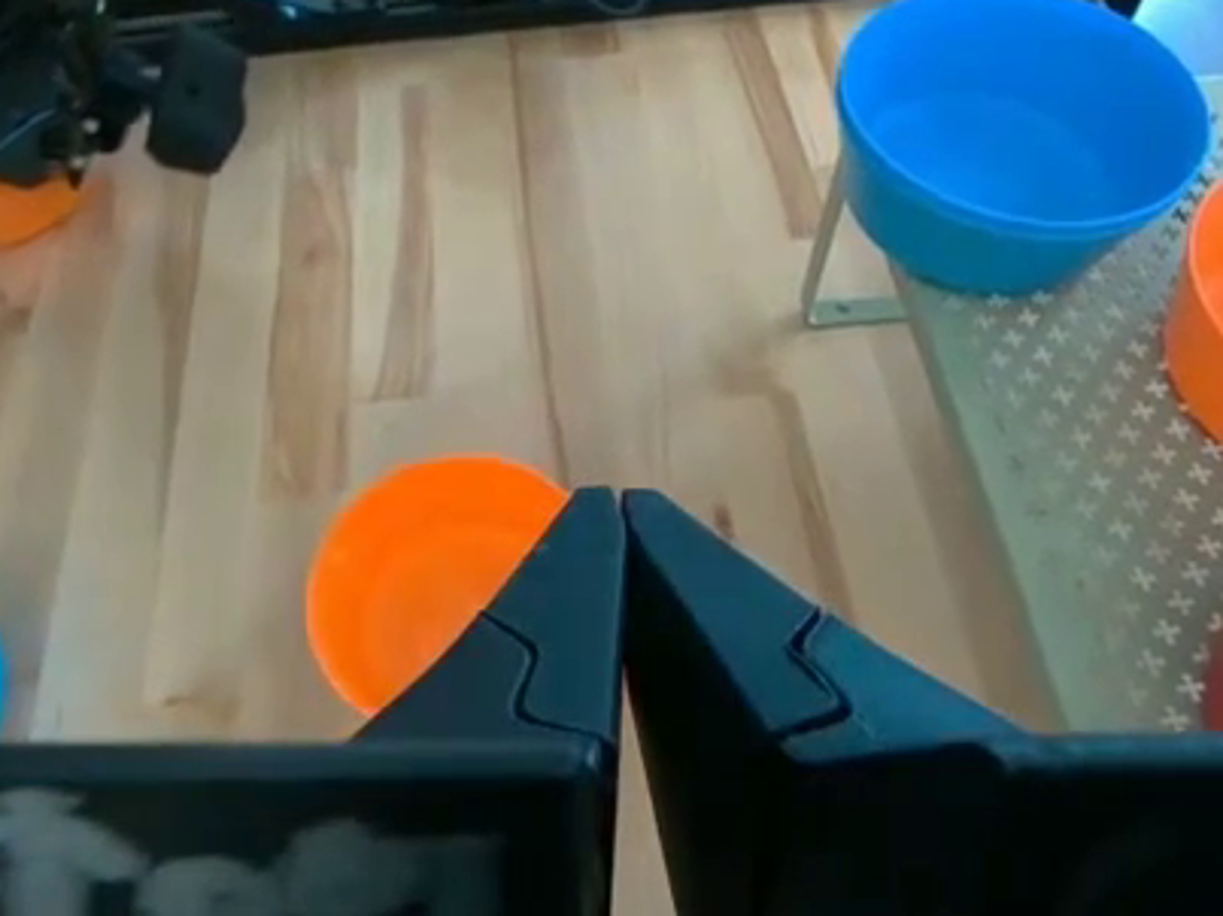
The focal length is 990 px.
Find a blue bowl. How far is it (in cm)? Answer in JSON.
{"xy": [1024, 116], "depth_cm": 37.3}
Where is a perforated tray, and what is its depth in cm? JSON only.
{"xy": [1139, 517], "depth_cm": 30.1}
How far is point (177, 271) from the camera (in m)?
0.556
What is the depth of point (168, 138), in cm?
49.7
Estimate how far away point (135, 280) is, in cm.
55.4
